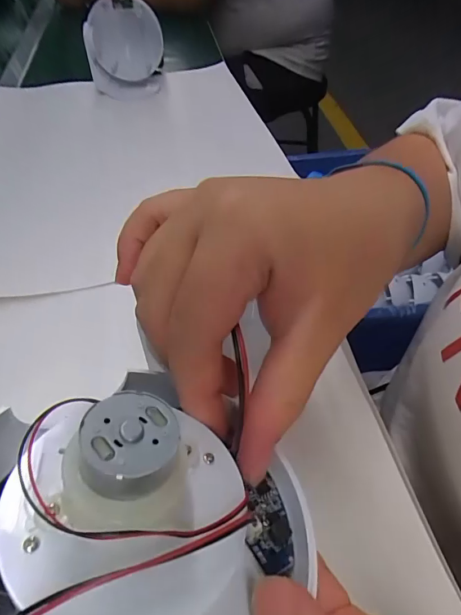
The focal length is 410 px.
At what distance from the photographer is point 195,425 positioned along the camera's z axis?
0.432 feet

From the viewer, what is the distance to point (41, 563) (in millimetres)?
94

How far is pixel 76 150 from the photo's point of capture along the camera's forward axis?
697 millimetres

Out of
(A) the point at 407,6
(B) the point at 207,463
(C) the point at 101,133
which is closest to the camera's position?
(B) the point at 207,463

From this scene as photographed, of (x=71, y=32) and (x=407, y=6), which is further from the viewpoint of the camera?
(x=71, y=32)

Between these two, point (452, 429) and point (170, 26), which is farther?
point (170, 26)

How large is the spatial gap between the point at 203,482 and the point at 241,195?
8.4 cm

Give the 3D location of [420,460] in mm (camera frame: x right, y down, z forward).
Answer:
(125, 101, 272)

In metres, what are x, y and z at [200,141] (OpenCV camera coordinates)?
(-0.050, -0.277, 0.679)

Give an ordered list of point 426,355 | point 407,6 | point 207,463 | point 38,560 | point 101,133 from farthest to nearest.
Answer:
point 407,6
point 101,133
point 426,355
point 207,463
point 38,560

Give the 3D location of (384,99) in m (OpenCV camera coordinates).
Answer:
(0.468, -0.632, 1.245)

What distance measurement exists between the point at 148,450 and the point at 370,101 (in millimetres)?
1394

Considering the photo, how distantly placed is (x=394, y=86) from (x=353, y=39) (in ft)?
1.18

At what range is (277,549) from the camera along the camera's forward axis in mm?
126

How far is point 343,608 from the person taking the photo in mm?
131

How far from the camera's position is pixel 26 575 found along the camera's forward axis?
0.300 feet

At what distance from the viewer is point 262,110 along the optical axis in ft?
3.68

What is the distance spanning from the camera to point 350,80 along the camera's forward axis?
3.690 ft

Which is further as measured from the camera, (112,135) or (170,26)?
(170,26)

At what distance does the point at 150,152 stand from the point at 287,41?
0.56 metres

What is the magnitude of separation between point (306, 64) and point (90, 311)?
982 mm

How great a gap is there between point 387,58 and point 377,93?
16.7cm

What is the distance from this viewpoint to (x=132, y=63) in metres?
0.64
